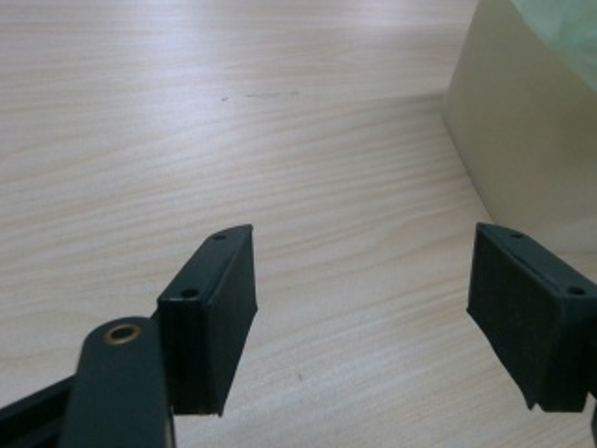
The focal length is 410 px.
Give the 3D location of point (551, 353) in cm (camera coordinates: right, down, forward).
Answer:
(4.5, 2.3, 6.8)

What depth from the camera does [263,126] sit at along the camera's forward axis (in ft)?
0.835

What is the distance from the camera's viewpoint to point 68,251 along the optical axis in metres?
0.189

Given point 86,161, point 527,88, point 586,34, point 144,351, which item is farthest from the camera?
point 86,161

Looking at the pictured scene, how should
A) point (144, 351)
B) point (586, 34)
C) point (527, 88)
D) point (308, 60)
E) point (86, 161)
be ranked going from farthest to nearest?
1. point (308, 60)
2. point (86, 161)
3. point (527, 88)
4. point (586, 34)
5. point (144, 351)

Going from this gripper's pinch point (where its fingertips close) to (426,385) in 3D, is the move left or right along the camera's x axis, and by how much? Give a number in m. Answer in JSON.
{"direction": "right", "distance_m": 0.033}

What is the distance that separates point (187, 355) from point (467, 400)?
132 millimetres

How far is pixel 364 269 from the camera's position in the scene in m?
0.194

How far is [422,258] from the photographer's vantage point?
0.201 m

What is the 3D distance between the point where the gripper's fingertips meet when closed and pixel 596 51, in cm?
10.1

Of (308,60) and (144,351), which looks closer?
(144,351)

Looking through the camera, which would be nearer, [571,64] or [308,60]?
[571,64]

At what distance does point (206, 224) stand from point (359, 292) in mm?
81

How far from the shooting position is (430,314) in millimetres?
181

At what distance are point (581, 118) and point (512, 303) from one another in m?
0.121

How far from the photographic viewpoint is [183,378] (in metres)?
0.074

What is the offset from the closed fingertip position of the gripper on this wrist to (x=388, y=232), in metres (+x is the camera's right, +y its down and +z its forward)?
(0.029, -0.003, 0.097)

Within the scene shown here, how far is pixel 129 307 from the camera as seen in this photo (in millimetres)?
174

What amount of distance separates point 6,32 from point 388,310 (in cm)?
31.6

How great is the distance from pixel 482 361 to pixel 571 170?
93 millimetres

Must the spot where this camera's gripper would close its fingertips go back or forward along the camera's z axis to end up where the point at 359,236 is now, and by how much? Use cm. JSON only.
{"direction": "forward", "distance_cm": 9.4}

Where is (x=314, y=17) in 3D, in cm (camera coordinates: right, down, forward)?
(1.5, -18.1, 35.5)

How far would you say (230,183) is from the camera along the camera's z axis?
0.727 ft

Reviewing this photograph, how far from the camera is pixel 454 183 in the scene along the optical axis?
0.776ft

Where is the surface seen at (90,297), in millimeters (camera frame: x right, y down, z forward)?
(-86, 31, 176)

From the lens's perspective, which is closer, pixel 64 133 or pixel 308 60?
pixel 64 133

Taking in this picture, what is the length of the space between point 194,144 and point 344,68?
5.40 inches
